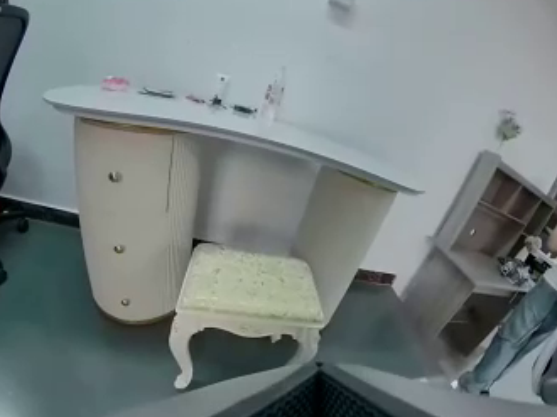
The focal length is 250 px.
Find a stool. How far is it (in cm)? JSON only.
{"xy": [247, 294], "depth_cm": 56.2}
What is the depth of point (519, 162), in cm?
129.8
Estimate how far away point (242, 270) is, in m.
0.619
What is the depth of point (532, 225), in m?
1.495
